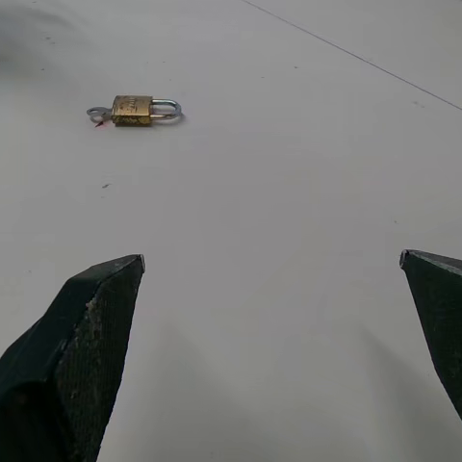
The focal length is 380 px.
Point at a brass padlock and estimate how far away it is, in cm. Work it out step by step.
Location: (131, 111)
Opposite edges: (88, 110), (181, 110)
Size in the image = 181 − 88 = 93 px
True size ≈ 6.1 cm
Distance = focal length × true size ÷ size in the image = 380 × 6.1 ÷ 93 = 24.9 cm
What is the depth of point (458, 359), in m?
0.077
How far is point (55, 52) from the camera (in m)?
0.302
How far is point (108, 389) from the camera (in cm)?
7.7
